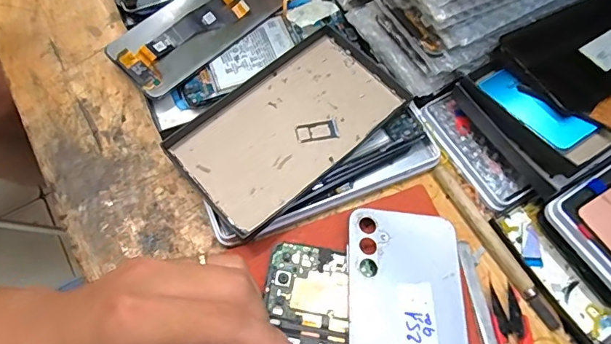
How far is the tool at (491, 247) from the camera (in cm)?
33.5
